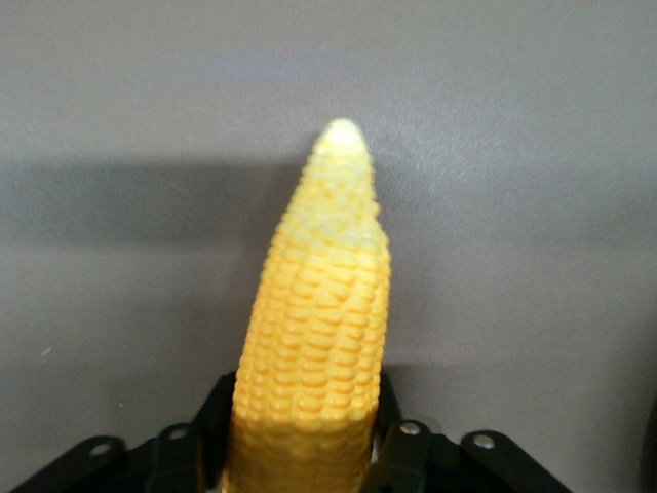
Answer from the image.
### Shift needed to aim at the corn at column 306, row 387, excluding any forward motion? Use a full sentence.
You point straight at the corn after moving 0.3 centimetres to the right and 2.6 centimetres up.

